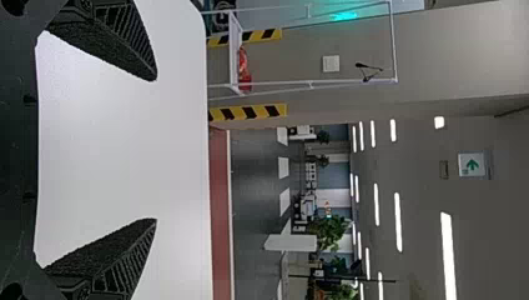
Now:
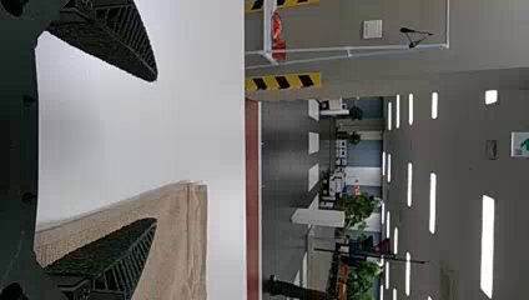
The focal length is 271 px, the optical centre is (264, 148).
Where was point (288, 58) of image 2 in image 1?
[254, 90]
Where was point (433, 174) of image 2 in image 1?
[396, 194]
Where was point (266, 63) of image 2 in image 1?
[233, 94]
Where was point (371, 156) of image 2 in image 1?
[339, 178]
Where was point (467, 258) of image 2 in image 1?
[432, 274]
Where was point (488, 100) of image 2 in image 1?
[437, 125]
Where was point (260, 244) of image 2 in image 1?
[232, 275]
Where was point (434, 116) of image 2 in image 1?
[394, 140]
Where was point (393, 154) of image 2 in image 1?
[360, 175]
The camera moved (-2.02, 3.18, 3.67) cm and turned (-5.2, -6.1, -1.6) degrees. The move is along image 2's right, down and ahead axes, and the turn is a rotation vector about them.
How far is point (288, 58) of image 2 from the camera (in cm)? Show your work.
Match in image 1: (254, 90)
Lens distortion: small
Corrected for the turn = (254, 90) rotated by (5.2, 6.1, 1.6) degrees = (285, 64)
Disparity in y = 64 - 58 = 6 px, too small to triangulate
Estimated depth ~ 207.5 cm
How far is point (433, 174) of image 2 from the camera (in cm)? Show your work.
Match in image 1: (396, 194)
Lens distortion: small
Corrected for the turn = (396, 194) rotated by (5.2, 6.1, 1.6) degrees = (431, 175)
Disparity in x = 431 - 433 = -2 px, too small to triangulate
Estimated depth ~ 564.5 cm
